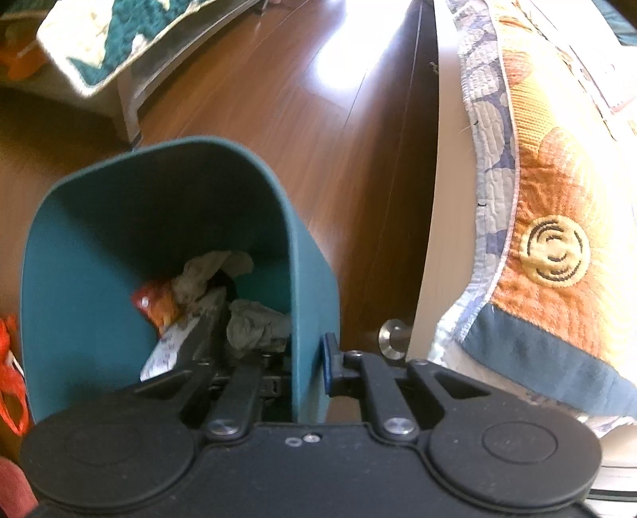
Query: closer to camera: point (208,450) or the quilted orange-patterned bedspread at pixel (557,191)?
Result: Point (208,450).
